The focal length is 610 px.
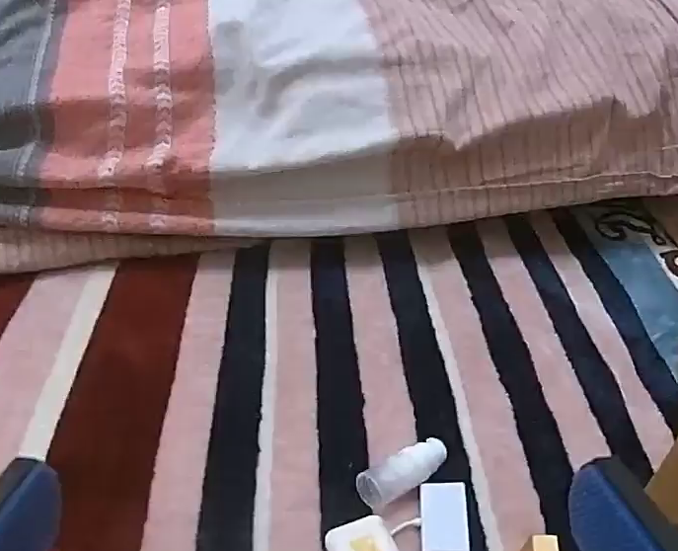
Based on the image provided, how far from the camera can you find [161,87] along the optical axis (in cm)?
51.1

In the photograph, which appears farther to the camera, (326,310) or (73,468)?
(326,310)

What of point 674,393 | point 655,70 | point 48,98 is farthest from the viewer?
point 655,70

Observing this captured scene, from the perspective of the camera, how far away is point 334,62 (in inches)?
20.84

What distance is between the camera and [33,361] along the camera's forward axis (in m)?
0.41

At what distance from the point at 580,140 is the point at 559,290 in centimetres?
14.5

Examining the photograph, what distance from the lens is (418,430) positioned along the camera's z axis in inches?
15.58

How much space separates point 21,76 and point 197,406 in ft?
1.14

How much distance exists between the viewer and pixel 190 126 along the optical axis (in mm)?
516

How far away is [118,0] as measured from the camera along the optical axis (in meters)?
0.55

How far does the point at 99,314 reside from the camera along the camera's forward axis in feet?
1.54

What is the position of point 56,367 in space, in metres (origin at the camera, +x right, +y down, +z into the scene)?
(-0.209, 0.068, 0.412)

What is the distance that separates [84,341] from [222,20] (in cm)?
32.5

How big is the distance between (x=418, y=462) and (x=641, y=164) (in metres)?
0.39

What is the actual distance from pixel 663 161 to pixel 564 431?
324 mm

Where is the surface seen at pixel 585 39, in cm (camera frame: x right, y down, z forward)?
(25.0, -23.8, 54.2)

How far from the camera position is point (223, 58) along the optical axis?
20.65 inches

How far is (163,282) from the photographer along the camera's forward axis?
50.8cm

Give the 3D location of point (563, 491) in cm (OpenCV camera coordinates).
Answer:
(14.6, 13.8, 35.5)

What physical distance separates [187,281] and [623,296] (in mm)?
405

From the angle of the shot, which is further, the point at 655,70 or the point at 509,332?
the point at 655,70

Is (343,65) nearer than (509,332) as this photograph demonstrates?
No

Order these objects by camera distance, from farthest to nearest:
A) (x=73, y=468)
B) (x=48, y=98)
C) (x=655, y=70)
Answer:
(x=655, y=70) > (x=48, y=98) > (x=73, y=468)
